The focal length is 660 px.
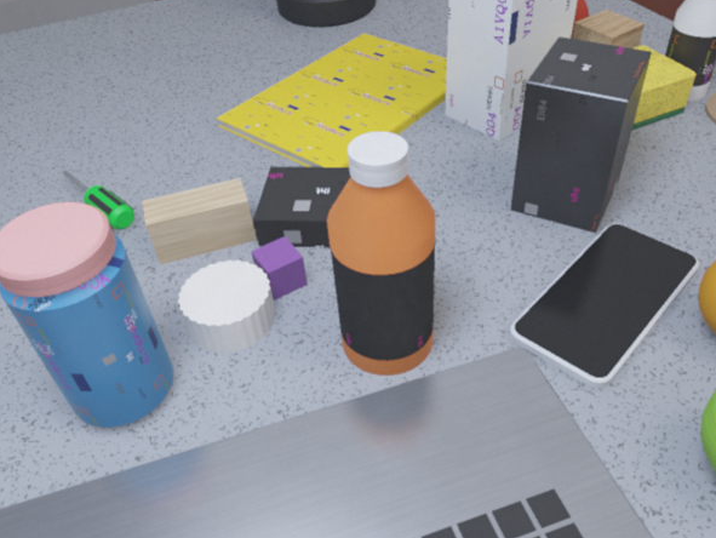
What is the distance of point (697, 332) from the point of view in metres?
0.419

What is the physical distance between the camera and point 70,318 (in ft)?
1.069

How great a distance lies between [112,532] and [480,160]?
1.309ft

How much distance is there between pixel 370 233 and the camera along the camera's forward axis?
338mm

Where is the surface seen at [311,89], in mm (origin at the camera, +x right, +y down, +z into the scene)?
(-46, -180, 660)

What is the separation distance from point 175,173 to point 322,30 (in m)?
0.302

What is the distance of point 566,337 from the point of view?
0.412 meters

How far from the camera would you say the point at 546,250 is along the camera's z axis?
48.3 centimetres

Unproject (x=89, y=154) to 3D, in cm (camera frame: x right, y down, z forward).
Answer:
(-24.9, -10.6, 61.5)

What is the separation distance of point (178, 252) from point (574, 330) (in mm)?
287

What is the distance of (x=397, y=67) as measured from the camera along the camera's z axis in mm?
683

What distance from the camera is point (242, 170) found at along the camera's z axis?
581 mm

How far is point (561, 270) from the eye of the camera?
0.467m

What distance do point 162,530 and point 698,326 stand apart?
34.2 centimetres

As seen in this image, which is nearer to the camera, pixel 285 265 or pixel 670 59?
pixel 285 265

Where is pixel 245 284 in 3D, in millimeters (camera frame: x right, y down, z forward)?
(-74, 10, 438)

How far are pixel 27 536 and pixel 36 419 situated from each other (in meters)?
0.084

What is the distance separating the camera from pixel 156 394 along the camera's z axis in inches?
15.46

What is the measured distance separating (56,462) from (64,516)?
46mm
